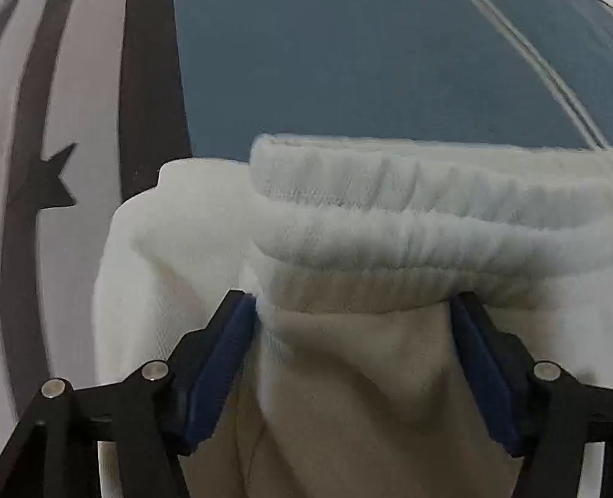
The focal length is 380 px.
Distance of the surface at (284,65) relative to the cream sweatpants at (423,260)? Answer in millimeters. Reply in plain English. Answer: The distance separating the cream sweatpants at (423,260) and the surface at (284,65) is roughly 158 millimeters.
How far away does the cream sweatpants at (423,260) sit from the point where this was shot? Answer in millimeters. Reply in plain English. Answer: The distance between the camera and the cream sweatpants at (423,260) comes out to 110 millimeters.
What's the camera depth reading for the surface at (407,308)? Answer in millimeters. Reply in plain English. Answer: Measured from the camera, the surface at (407,308) is 121 millimeters away.
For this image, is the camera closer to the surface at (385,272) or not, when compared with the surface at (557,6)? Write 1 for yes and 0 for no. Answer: 1
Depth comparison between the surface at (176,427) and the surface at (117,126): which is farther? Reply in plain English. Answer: Comparing the surface at (117,126) and the surface at (176,427), the more distant object is the surface at (117,126).
